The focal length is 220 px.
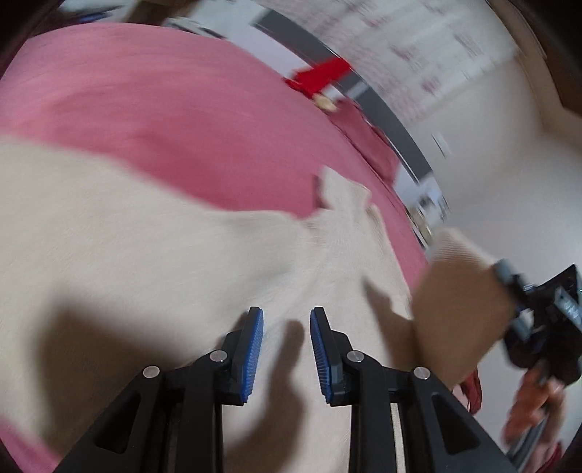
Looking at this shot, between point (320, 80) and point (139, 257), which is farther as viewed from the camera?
point (320, 80)

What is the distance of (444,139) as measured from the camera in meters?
1.45

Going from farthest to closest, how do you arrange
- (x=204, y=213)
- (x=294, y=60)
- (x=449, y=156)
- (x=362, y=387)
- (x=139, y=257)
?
(x=449, y=156) > (x=294, y=60) > (x=204, y=213) > (x=139, y=257) > (x=362, y=387)

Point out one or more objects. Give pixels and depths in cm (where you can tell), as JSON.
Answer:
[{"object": "red garment", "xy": [320, 78], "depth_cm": 115.1}, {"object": "cream sweater", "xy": [146, 255], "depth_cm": 9.4}, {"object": "pink bedspread", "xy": [164, 109]}]

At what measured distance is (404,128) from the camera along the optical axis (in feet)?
4.74

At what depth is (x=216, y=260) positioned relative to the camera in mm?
122

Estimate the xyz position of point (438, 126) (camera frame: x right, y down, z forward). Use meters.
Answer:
(1.300, -1.098, 1.388)

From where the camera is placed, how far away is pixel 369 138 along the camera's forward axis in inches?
51.90

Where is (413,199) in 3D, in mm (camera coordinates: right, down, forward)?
(1174, -506, 1831)

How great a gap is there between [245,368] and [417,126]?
6.786 ft

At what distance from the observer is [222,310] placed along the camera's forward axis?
0.11m

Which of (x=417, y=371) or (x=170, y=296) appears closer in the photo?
(x=417, y=371)

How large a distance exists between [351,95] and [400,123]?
46.3cm

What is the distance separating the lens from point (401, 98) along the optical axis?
129.0 centimetres

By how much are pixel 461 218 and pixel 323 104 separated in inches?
64.52

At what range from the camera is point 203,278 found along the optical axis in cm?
11.1

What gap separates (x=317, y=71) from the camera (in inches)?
44.26
